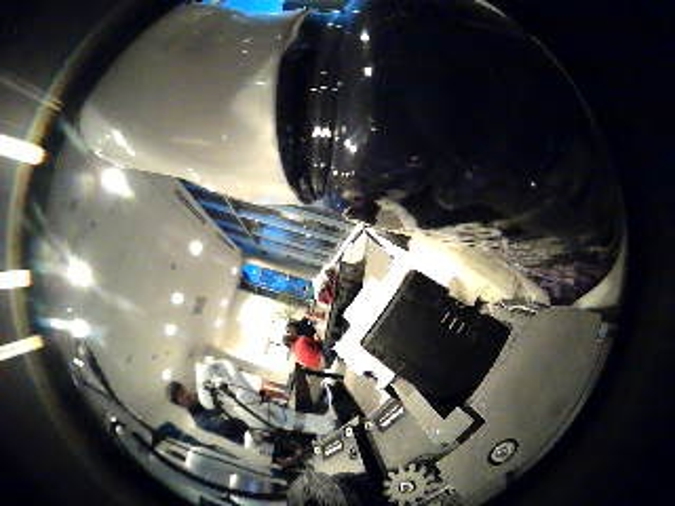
From the viewpoint of this photo, pixel (254, 292) is 6.29m away.
Comparing how far pixel (228, 374) and pixel (323, 327) are from the camera, the nearer is pixel (228, 374).
Along the viewing axis, pixel (241, 256) lies beyond pixel (315, 351) by 4.27m.
In camera coordinates, pixel (273, 245) has a depth of 5.68m.
